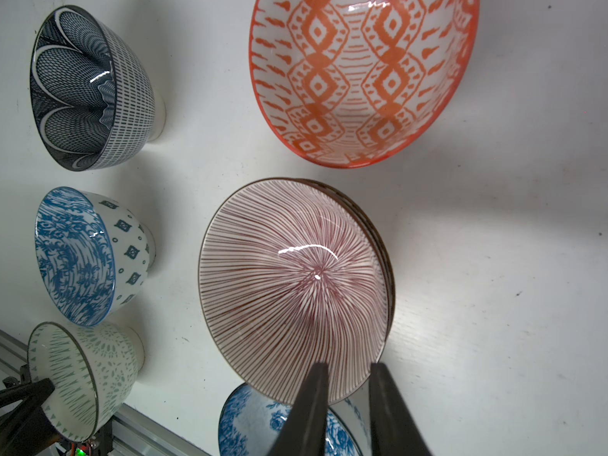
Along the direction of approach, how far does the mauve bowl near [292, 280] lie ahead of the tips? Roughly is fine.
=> ~0.09 m
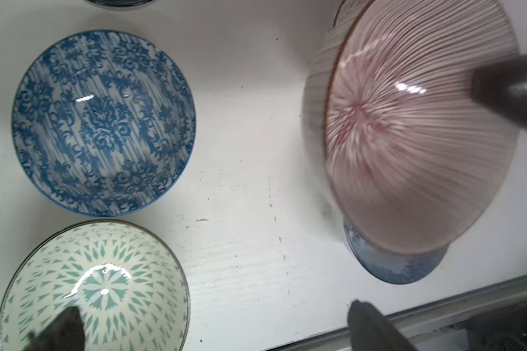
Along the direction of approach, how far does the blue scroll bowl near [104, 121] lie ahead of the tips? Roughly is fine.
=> ~0.18 m
